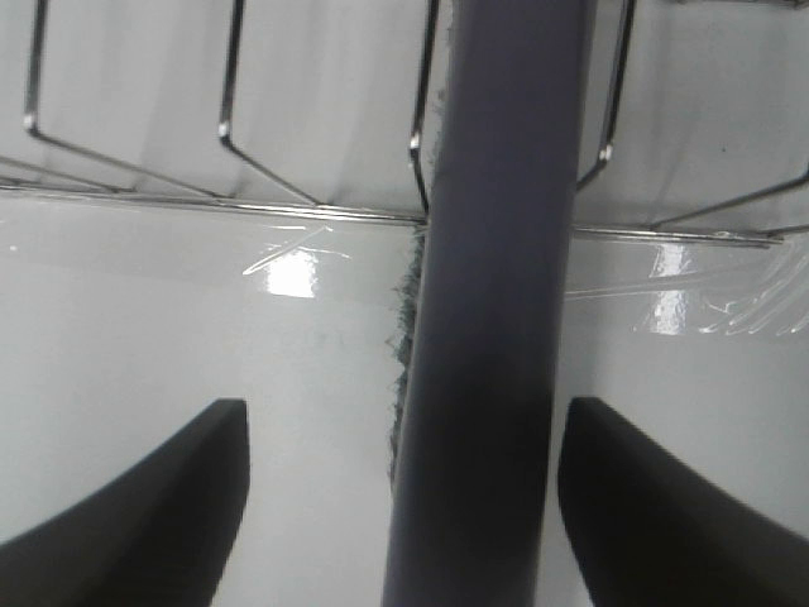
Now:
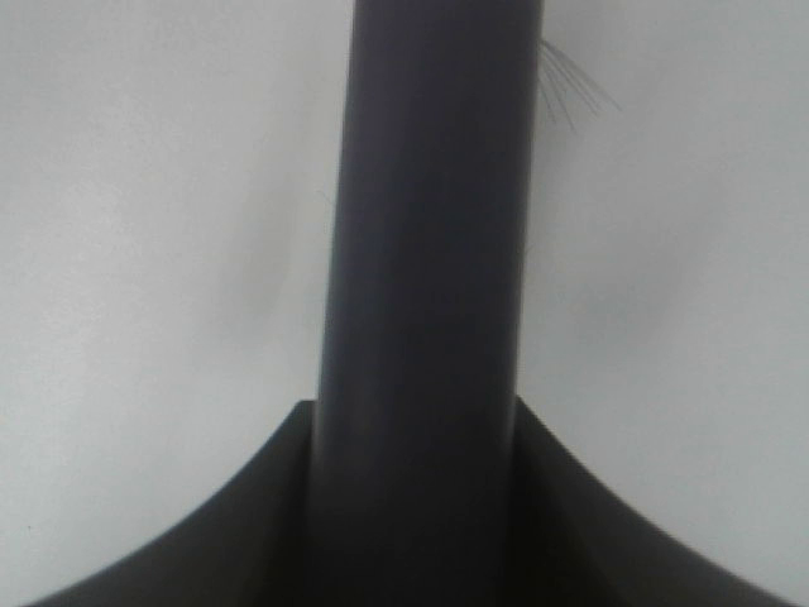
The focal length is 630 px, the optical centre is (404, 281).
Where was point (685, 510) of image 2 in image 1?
out of view
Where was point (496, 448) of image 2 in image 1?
on the gripper
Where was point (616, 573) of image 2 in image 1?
on the gripper
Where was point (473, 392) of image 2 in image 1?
moved
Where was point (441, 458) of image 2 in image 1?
moved
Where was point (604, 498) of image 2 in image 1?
on the gripper
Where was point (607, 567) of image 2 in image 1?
on the gripper
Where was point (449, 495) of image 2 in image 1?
moved
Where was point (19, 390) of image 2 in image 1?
out of view
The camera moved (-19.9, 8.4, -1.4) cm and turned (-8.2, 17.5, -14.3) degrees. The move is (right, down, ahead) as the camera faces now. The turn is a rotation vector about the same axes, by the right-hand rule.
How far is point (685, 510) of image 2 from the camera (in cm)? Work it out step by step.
Match in image 1: out of view, so can't triangulate
Depth by eye ≈ 26.1 cm
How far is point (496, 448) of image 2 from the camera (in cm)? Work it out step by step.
Match in image 1: it moves with the camera, so can't triangulate
Depth by eye ≈ 9.0 cm
